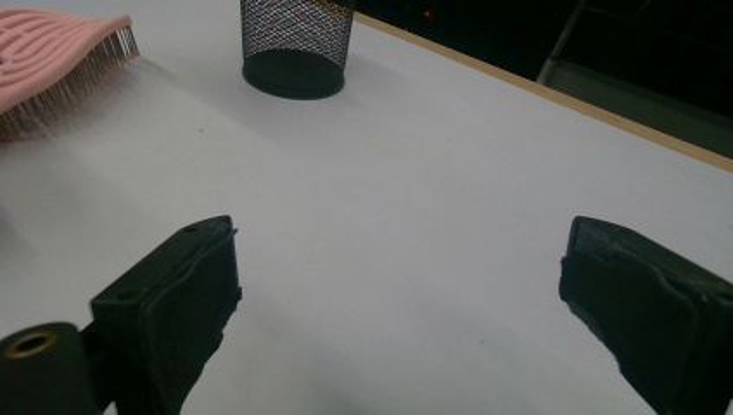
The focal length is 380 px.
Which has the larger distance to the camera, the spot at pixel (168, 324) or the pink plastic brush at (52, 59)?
pink plastic brush at (52, 59)
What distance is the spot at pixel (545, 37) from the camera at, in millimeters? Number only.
1435
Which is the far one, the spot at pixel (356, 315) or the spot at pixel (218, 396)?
spot at pixel (356, 315)
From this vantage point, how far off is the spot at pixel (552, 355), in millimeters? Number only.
161
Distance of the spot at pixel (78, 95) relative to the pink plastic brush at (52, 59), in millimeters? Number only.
36
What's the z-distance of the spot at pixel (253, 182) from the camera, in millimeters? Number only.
207
